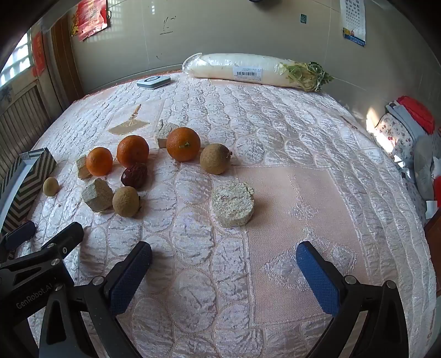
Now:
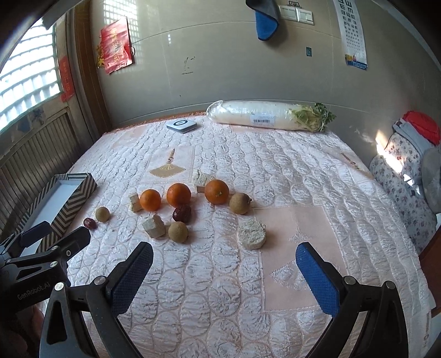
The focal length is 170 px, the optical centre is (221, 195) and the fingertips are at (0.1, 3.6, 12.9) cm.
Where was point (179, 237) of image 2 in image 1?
[125, 208]
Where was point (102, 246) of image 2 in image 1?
[48, 228]
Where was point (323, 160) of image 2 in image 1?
[322, 118]
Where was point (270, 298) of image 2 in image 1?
[263, 305]
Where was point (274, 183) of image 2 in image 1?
[263, 136]
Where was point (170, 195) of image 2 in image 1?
[121, 152]
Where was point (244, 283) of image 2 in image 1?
[222, 282]
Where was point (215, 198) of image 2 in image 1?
[180, 152]
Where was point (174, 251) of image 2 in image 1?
[121, 230]
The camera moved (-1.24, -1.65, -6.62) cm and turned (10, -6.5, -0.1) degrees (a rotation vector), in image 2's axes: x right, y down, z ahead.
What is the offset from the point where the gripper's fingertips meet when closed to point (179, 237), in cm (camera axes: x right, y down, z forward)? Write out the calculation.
Match in image 1: (125, 208)
Lens distortion: too large to triangulate
Depth ≈ 18.6 cm
Right of the camera ≈ -4.8 cm
Down from the camera ≈ 4.7 cm
Offset = (right, down, depth) - fingertips = (-4.8, 4.7, 18.6) - (0.1, 3.6, 12.9) = (-4.9, 1.1, 5.7) cm
If I closed now, would that point be between the fingertips? no
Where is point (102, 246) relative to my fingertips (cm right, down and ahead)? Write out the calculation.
Match in image 1: (48, 228)
Lens distortion: too large to triangulate
Depth ≈ 19.3 cm
Right of the camera ≈ -17.2 cm
Down from the camera ≈ 7.4 cm
Offset = (right, down, depth) - fingertips = (-17.2, 7.4, 19.3) - (0.1, 3.6, 12.9) = (-17.3, 3.8, 6.4) cm
If I closed now, would that point be between the fingertips? no
